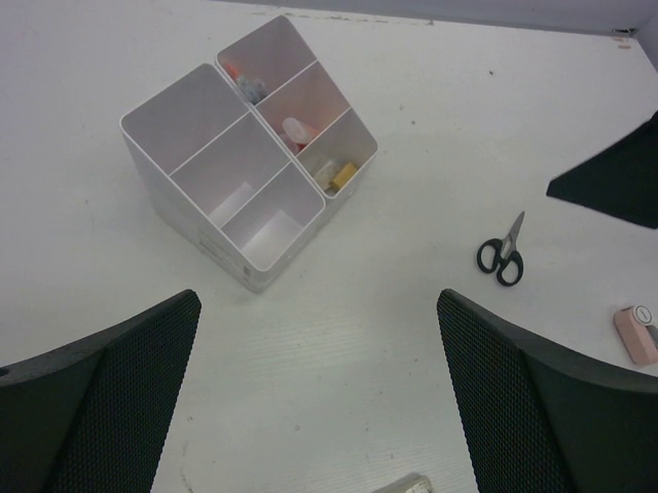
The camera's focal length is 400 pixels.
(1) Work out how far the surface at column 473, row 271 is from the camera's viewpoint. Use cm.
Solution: Roughly 46.6 cm from the viewpoint.
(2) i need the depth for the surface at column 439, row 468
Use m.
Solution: The surface at column 439, row 468 sits about 0.371 m away.
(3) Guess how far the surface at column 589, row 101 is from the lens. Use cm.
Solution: About 64.7 cm from the camera.
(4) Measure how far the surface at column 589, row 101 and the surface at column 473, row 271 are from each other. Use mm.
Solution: The distance is about 412 mm.
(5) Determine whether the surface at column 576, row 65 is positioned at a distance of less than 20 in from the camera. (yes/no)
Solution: no
